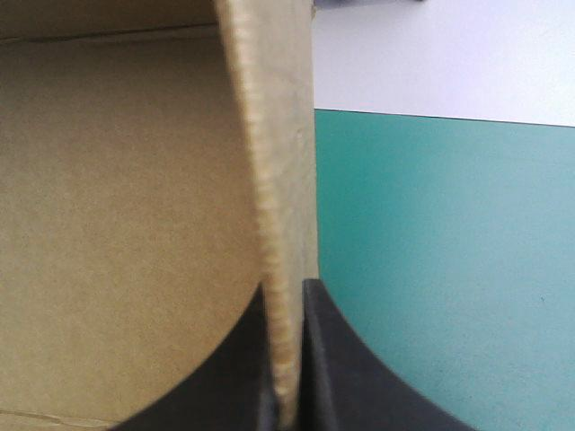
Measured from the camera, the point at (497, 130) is 55.3 cm away.
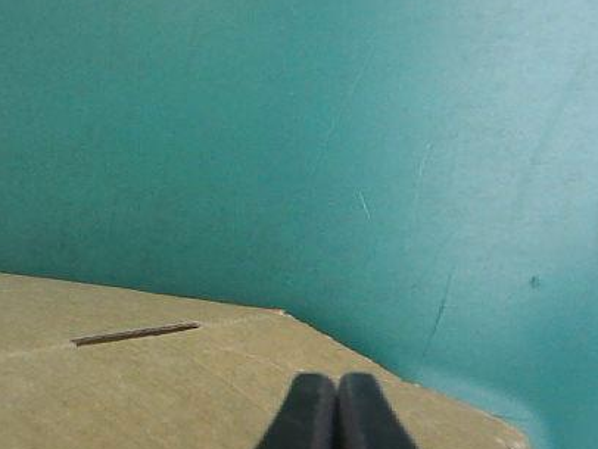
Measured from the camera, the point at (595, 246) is 26.6 cm away.
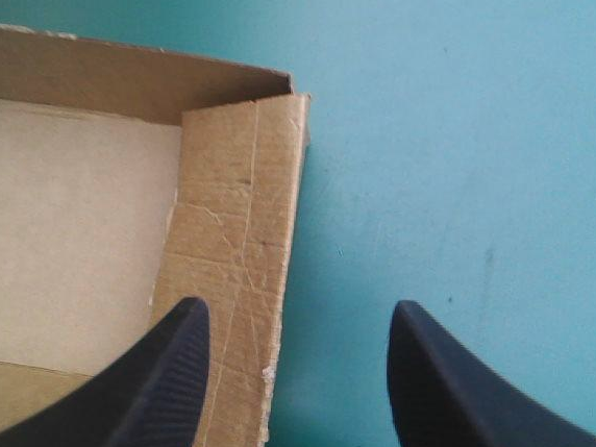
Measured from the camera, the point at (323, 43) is 36.5 cm away.
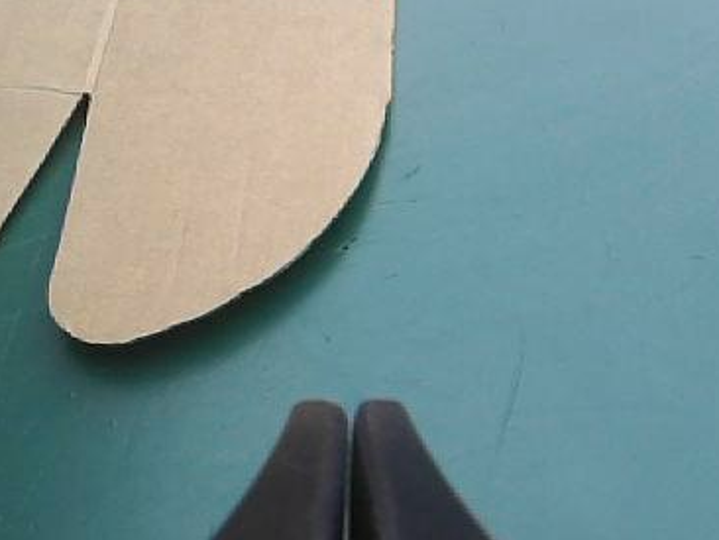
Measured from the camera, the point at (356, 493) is 10.0 cm away.
